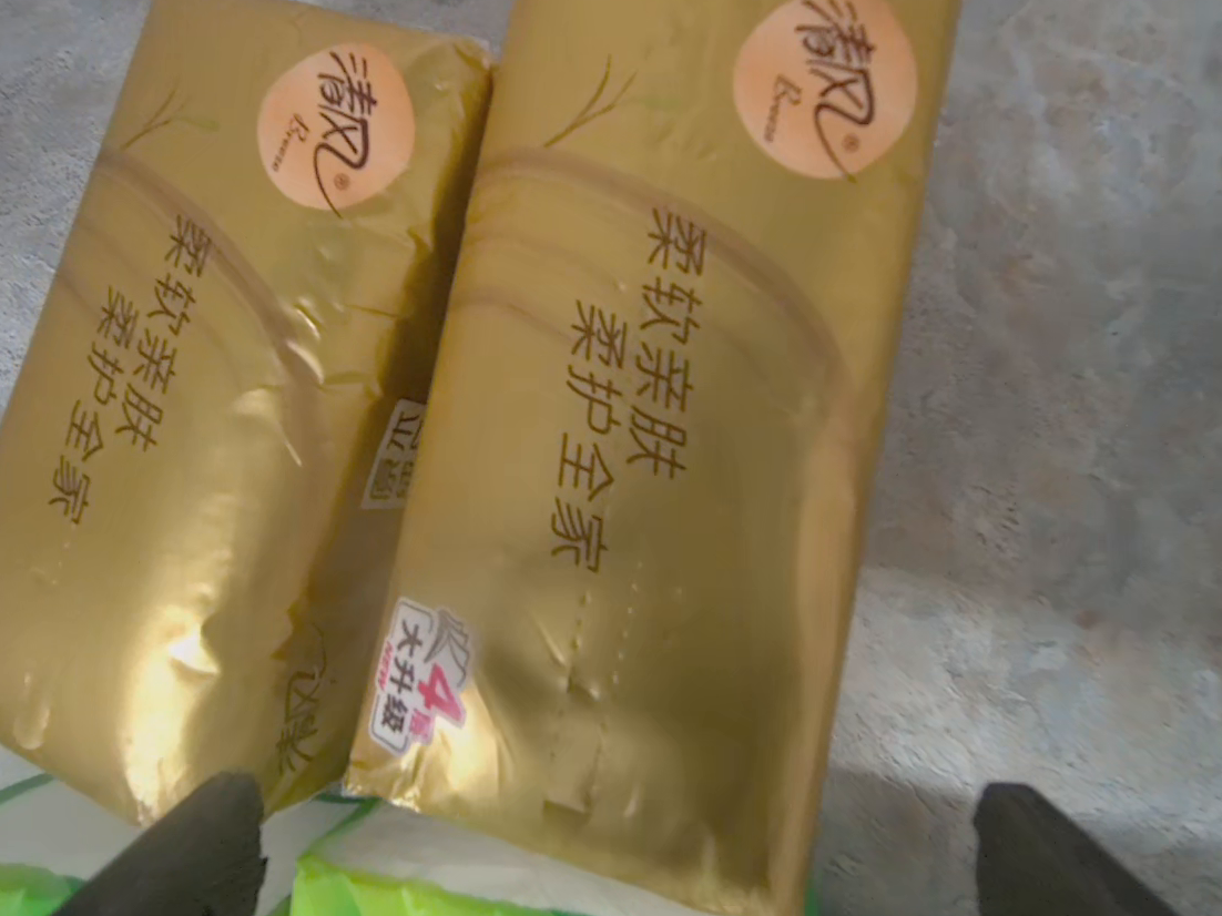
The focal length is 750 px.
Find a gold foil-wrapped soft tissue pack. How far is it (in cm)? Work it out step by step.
Position in the image: (627, 561)
Edge pixels: (437, 375), (876, 452)
Size in pixels = sqrt((876 - 437)**2 + (452 - 375)**2) = 446 px
Real size ~ 7.7 cm
Depth = focal length * real size / size in pixels = 750 * 7.7 / 446 = 12.9 cm
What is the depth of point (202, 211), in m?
0.146
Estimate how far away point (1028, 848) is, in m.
0.082
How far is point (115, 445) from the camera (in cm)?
14.7
